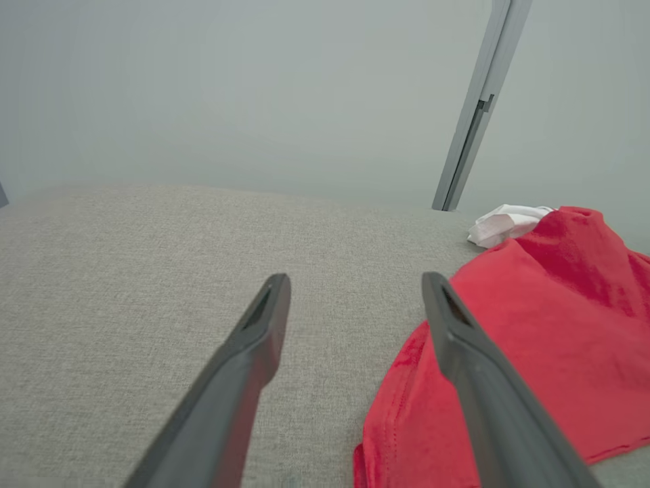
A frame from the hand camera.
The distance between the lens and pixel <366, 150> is 69.4 centimeters.
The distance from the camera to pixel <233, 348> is 7.8 centimeters.
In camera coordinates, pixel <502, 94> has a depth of 63.3 centimeters.
